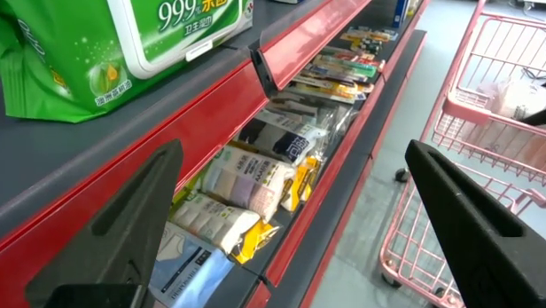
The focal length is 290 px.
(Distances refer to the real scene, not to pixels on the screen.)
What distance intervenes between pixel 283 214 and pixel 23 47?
51.5cm

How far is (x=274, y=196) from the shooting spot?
586mm

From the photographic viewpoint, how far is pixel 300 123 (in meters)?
0.689

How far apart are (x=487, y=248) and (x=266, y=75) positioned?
0.206 meters

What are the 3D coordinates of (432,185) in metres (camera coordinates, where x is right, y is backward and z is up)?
(0.058, -0.106, -0.011)

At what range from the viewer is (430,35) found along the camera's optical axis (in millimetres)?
2519

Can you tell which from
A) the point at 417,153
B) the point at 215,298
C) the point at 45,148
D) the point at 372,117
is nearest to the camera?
the point at 417,153

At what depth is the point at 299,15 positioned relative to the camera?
302 millimetres

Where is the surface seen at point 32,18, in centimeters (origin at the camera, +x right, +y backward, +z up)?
(-10.8, -13.3, 6.1)

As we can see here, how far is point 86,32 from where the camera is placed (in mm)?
146

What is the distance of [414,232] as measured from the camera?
3.633ft

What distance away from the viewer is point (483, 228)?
0.080 m

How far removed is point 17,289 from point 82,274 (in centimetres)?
8.6

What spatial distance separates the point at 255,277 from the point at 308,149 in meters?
0.280

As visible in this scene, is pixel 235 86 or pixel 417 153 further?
pixel 235 86

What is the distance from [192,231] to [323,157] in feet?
1.069

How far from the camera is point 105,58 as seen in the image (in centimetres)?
15.9

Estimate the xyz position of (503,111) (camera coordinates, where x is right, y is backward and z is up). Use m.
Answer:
(0.405, -0.512, 0.075)

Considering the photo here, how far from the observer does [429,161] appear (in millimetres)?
109

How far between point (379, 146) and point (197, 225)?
1036 mm

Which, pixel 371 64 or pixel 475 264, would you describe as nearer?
pixel 475 264

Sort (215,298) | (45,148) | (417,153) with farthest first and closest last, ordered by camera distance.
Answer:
(215,298) > (45,148) > (417,153)

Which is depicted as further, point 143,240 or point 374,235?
point 374,235
